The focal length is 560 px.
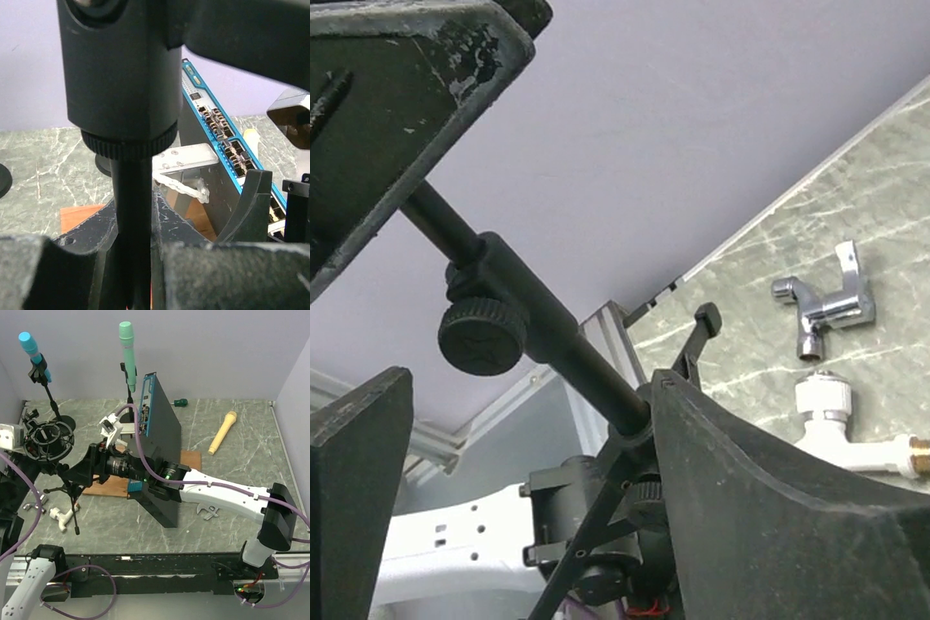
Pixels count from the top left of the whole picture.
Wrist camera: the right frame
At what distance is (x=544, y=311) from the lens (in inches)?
6.17

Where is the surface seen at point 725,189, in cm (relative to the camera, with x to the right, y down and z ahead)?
(10.9, -12.8, 61.0)

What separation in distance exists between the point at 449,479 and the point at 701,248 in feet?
1.443

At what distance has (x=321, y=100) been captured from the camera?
10.5cm

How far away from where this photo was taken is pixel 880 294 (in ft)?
1.567

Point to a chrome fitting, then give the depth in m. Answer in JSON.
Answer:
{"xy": [825, 300], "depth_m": 0.476}

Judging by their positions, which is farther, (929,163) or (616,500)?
(929,163)

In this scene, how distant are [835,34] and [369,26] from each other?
535 millimetres

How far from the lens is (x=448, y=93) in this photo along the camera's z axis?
104 millimetres

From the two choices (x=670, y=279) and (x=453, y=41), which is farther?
(x=670, y=279)

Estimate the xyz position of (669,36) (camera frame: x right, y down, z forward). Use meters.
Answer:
(0.042, -0.237, 0.491)

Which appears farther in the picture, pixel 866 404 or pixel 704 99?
pixel 704 99

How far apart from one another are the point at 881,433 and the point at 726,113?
0.317 meters

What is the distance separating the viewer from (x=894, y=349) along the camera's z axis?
449mm

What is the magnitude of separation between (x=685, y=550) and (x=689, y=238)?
54.6cm

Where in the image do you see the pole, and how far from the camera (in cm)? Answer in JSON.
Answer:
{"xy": [560, 343], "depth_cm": 16.3}

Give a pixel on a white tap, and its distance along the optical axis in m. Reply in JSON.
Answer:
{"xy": [826, 439], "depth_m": 0.424}

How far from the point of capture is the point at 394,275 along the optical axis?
1.862 feet

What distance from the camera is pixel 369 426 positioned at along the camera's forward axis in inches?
4.19

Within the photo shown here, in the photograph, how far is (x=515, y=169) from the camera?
53.1 cm
